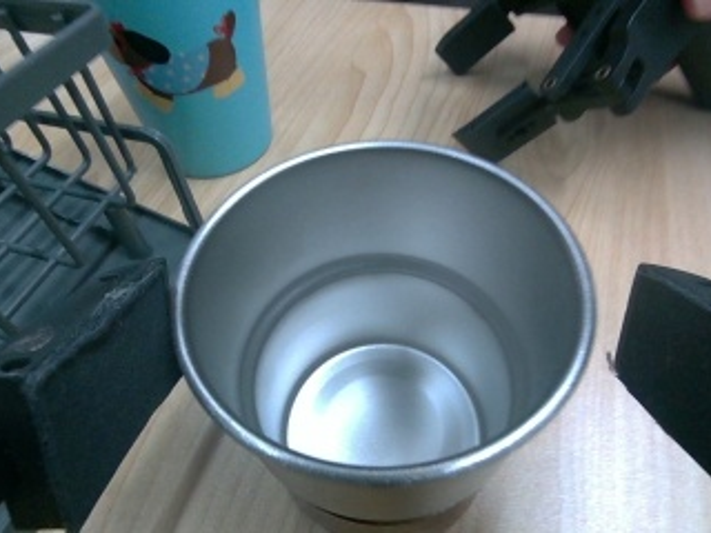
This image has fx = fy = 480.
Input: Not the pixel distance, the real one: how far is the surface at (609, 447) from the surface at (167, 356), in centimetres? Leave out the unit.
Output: 13.5
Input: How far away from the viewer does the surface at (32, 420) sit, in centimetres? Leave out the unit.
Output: 5.7
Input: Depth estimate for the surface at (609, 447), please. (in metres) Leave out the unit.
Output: 0.149
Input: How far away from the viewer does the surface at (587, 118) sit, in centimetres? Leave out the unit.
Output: 25.3
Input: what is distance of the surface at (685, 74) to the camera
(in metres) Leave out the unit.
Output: 0.240
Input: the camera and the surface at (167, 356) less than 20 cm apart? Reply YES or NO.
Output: YES
